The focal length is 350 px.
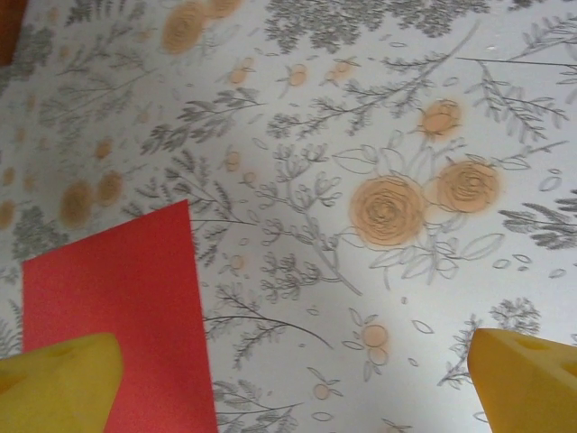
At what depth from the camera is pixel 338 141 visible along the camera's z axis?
0.21 m

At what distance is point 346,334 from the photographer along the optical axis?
0.615ft

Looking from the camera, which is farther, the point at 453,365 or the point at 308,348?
the point at 308,348

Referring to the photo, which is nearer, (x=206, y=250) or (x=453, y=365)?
(x=453, y=365)

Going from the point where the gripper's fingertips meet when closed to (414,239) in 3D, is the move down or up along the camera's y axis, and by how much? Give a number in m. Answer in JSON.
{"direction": "up", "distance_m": 0.024}

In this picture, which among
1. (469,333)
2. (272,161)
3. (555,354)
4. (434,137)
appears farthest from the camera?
(272,161)

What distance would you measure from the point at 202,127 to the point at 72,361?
20.2 centimetres

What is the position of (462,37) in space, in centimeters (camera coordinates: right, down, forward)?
(9.2, -9.6, 18.6)

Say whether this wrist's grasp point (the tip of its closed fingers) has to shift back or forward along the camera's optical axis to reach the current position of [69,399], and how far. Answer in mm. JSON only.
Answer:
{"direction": "back", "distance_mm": 19}

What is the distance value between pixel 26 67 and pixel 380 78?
1.251ft

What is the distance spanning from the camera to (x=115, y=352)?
9.2cm

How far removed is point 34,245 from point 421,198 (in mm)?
330

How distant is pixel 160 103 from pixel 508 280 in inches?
10.26

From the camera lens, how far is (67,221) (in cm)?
30.1

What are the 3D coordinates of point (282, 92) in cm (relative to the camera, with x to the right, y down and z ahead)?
(-0.6, -8.1, 22.9)

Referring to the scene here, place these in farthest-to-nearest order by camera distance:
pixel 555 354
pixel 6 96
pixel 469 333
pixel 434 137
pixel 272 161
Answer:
pixel 6 96 > pixel 272 161 > pixel 434 137 > pixel 469 333 > pixel 555 354

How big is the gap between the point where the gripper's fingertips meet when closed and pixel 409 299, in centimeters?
10.2

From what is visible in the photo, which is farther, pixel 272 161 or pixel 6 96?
pixel 6 96

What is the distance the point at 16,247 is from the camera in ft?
1.07

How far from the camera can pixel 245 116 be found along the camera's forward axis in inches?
9.38

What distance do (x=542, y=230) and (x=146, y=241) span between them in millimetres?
243

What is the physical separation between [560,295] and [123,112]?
1.045ft

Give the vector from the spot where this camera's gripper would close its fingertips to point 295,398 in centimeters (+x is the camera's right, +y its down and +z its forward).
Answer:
(0.1, 6.5, 10.0)

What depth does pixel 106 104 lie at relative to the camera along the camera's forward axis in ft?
1.00

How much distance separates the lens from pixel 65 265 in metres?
0.29

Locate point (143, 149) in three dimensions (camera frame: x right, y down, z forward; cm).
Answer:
(-11.6, -5.2, 27.5)

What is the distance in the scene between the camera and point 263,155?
0.23m
